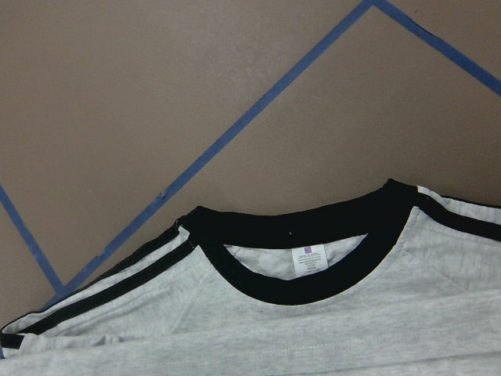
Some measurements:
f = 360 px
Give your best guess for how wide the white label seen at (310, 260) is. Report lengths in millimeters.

26 mm.

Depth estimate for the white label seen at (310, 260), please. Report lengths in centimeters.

28.9 cm.

